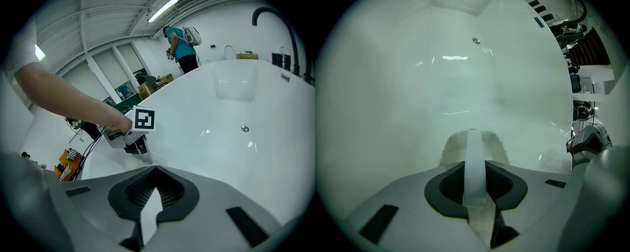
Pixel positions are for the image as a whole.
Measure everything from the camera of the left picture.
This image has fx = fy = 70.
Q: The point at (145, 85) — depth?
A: It's about 1940 mm away.
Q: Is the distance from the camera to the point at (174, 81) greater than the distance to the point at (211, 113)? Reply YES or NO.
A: NO
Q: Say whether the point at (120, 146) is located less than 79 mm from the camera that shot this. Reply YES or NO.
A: NO
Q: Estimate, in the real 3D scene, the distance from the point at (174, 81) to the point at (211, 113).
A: 516 mm
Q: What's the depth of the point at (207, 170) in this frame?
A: Around 347 mm.
